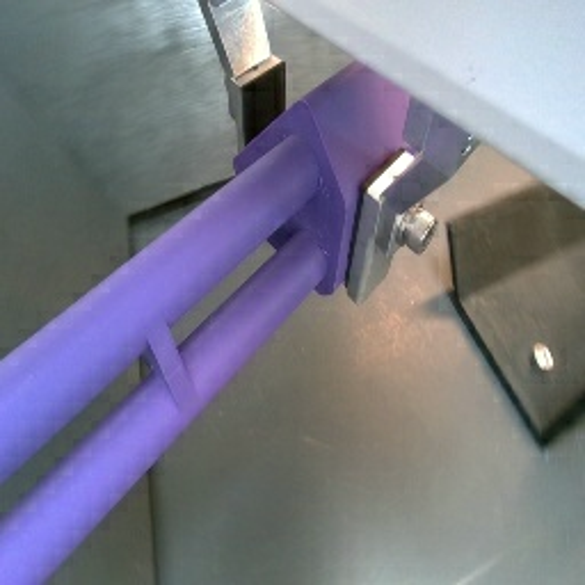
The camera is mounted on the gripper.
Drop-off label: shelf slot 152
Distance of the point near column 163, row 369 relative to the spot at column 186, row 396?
0.010m
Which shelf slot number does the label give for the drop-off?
Slot 152
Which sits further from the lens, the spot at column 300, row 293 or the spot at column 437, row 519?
the spot at column 437, row 519
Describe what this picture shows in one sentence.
Two parallel purple tubes run up to a purple bracket with a bolted metal piece, set among grey metal surfaces and a dark plate.
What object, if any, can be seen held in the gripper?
Nothing that can be seen
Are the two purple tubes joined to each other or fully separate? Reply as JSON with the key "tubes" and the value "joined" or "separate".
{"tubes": "joined"}
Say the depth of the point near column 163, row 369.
0.092m
